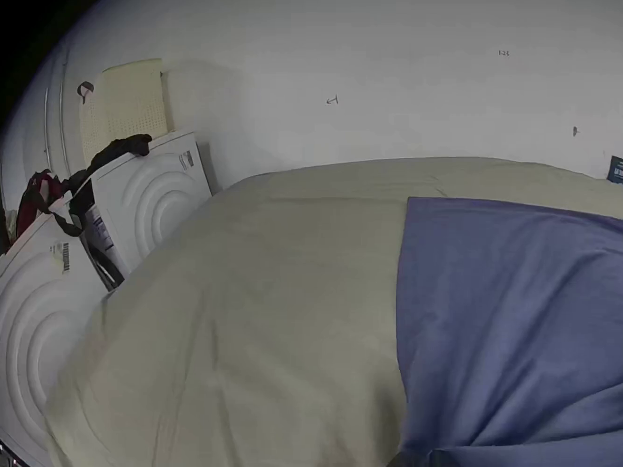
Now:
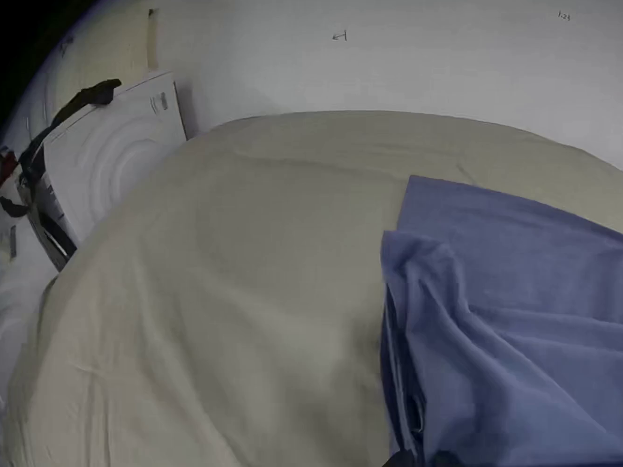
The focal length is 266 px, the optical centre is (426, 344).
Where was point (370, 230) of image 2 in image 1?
[392, 226]
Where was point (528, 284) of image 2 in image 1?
[482, 236]
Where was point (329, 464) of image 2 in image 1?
[389, 305]
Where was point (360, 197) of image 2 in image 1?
[381, 212]
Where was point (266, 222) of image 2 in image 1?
[326, 228]
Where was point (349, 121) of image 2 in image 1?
[354, 169]
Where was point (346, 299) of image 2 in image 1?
[387, 251]
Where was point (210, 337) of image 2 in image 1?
[309, 275]
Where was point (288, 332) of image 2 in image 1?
[358, 266]
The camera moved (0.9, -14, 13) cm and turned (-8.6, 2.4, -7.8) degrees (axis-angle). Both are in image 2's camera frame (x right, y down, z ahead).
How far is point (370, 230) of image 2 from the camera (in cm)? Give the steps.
Same point in image 1: (392, 226)
Lens distortion: too large to triangulate
Depth by eye ≈ 20.7 cm
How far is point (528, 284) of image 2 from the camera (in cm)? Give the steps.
Same point in image 1: (482, 236)
Lens distortion: too large to triangulate
Depth by eye ≈ 18.8 cm
